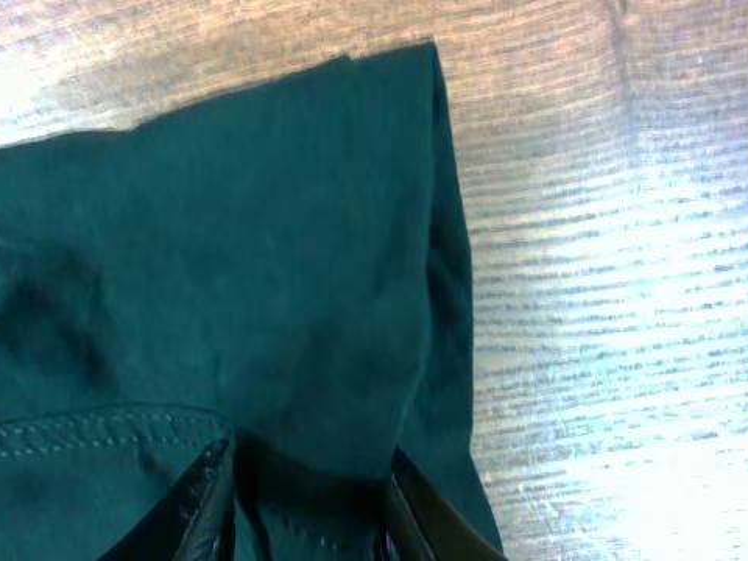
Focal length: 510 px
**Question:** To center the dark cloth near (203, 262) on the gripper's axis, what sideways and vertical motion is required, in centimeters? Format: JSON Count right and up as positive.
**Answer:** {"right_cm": -2.5, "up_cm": 2.6}

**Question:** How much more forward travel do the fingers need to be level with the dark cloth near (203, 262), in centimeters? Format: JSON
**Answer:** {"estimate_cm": 3.7}

